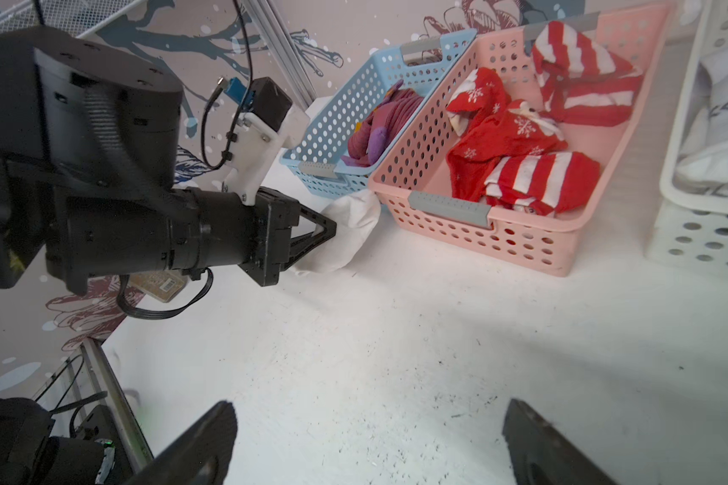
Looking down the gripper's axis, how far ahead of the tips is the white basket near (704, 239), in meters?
about 0.117 meters

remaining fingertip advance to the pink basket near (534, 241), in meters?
about 0.155 meters

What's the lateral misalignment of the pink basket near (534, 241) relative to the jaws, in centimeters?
right 13.7 centimeters

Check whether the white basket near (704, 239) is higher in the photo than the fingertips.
yes

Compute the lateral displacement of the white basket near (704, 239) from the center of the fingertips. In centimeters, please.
right 22.9 centimeters

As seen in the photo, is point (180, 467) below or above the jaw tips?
below

